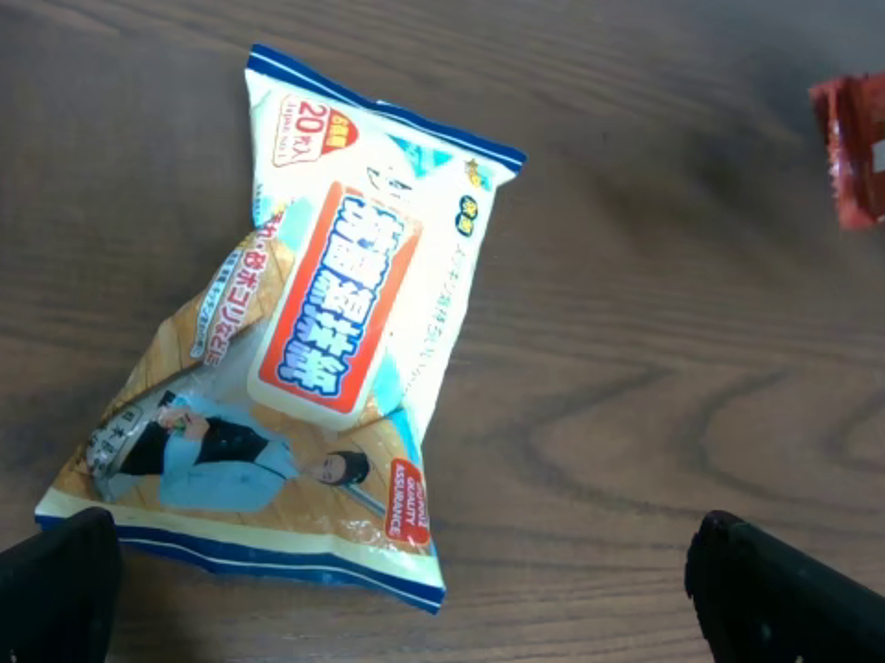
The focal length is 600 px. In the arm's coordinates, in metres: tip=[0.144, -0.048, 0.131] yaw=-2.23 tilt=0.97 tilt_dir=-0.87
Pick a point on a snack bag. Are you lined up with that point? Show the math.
Snack bag: at (246, 461)
Spot straight below the gripper: (284, 597)
Gap right in the image ≈ -0.021 m
Gap up in the image ≈ 0.040 m
Image right, in the arm's axes = (cos(yaw), sin(yaw)) = (cos(-2.23), sin(-2.23)) = (-0.612, -0.790)
Image up, in the arm's axes = (-sin(yaw), cos(yaw)) = (0.790, -0.612)
Move = gap right × image right + gap up × image up = -0.021 × (-0.612, -0.790) + 0.040 × (0.790, -0.612) = (0.044, -0.008) m
Target = tip + move = (0.144, -0.048) + (0.044, -0.008) = (0.188, -0.056) m
Distance to move = √(0.044² + (-0.008)²) = 0.045 m
Lined up (within 0.02 m)? 0.045 ≥ 0.02, so no
